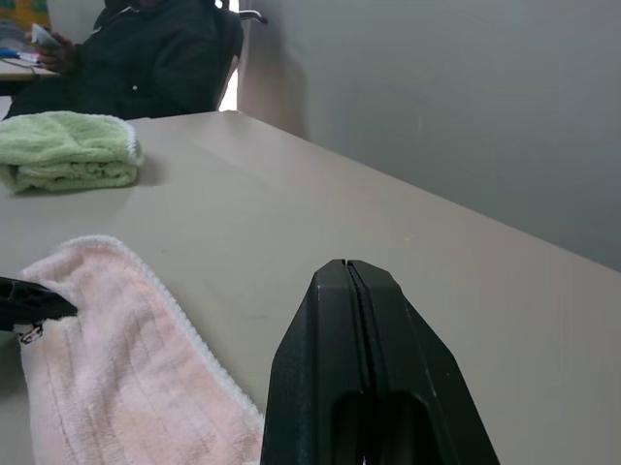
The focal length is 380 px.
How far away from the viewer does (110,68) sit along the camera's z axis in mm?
876

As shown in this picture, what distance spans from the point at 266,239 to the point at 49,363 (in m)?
0.208

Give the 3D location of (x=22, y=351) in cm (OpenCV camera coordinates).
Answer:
(-17.2, 7.3, 23.0)

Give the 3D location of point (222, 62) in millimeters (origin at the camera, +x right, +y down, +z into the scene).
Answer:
(-198, -402, 902)

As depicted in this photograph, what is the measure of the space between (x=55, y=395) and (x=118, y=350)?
0.127 feet

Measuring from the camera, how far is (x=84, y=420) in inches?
7.77

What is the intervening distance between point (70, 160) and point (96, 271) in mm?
226

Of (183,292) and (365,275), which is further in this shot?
(183,292)

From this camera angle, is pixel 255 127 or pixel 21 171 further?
pixel 255 127

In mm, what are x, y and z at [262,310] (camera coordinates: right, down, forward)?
(-33, 58, 285)

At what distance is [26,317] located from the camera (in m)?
0.242

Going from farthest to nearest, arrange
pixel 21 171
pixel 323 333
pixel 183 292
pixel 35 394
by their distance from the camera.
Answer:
pixel 21 171
pixel 183 292
pixel 35 394
pixel 323 333

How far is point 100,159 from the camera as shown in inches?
17.94

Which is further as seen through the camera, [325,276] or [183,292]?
[183,292]

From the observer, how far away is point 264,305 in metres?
0.290

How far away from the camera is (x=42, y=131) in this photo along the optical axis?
1.503 ft

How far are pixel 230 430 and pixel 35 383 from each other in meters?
0.115

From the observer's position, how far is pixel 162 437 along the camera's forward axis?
195 mm

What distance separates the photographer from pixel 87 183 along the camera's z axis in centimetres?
45.1

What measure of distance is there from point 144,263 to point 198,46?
72.5 centimetres

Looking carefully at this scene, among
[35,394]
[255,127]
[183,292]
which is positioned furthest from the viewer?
[255,127]

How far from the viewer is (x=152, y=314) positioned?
25.9 centimetres

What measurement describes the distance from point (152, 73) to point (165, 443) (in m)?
0.857
